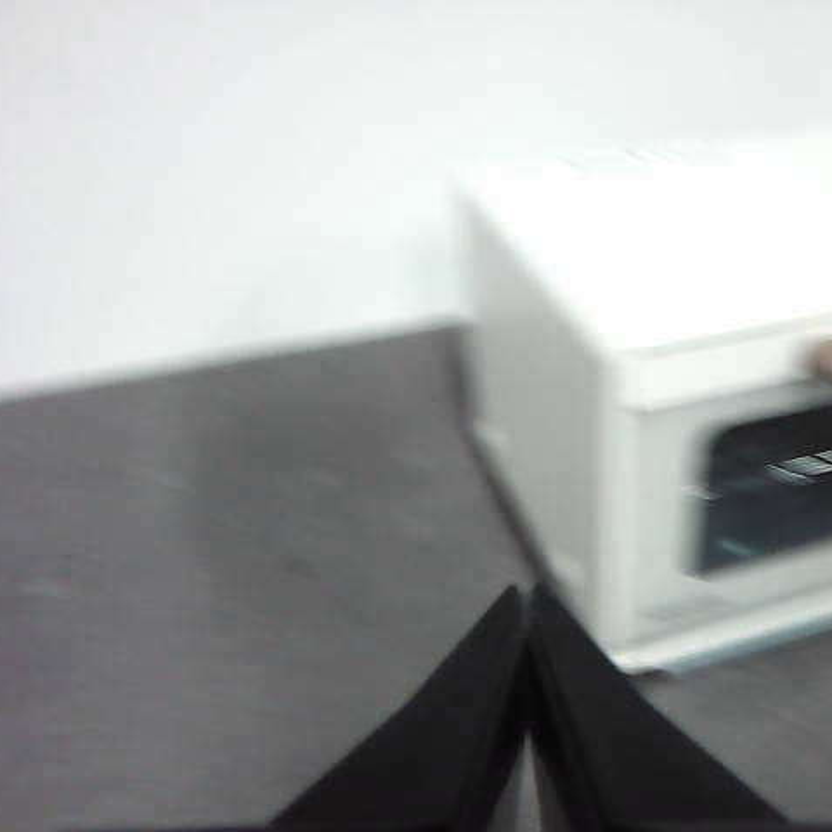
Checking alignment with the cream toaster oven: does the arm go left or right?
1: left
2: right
2

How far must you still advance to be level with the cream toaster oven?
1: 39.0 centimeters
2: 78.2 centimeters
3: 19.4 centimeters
3

